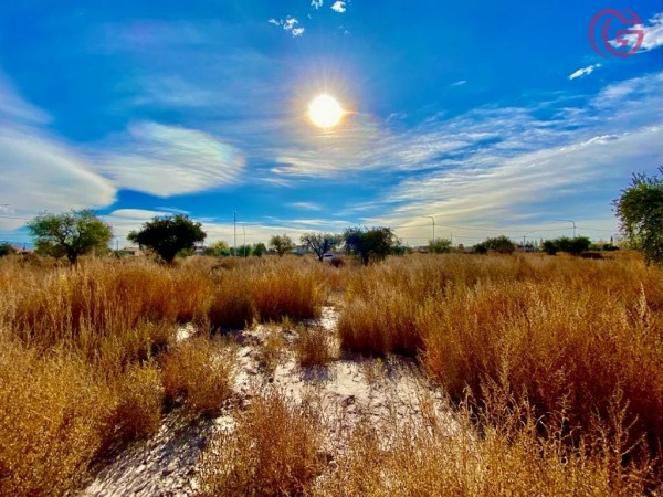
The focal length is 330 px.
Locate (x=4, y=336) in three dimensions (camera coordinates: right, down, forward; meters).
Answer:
(-3.17, 0.85, 3.21)

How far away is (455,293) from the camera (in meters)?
5.69

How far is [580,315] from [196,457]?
336 cm

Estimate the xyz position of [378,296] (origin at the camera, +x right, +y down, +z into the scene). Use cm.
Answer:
(91, 93, 639)

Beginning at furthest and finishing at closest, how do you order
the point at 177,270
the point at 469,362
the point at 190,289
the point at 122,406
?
the point at 177,270 → the point at 190,289 → the point at 469,362 → the point at 122,406

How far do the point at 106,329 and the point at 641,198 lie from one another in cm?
1006

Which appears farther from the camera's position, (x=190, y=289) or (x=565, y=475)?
(x=190, y=289)

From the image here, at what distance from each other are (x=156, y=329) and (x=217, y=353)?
4.94 feet

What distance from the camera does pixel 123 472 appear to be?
2.37m

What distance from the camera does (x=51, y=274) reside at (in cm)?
533

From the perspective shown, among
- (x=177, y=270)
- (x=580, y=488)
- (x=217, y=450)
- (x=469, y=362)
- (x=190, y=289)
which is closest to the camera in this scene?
(x=580, y=488)

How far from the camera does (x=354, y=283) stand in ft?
33.6

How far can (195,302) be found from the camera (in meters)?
6.85

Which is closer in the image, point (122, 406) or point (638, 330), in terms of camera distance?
point (638, 330)

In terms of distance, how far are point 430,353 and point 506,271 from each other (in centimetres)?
626

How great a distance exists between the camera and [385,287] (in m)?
6.83

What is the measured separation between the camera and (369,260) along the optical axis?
2075 cm

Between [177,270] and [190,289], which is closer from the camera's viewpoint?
[190,289]

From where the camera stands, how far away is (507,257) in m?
13.5

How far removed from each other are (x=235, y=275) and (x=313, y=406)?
5.62 m

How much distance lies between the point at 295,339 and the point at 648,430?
428 centimetres

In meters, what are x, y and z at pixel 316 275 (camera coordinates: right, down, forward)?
(-0.44, 0.80, 9.79)

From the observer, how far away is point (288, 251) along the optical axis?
183ft
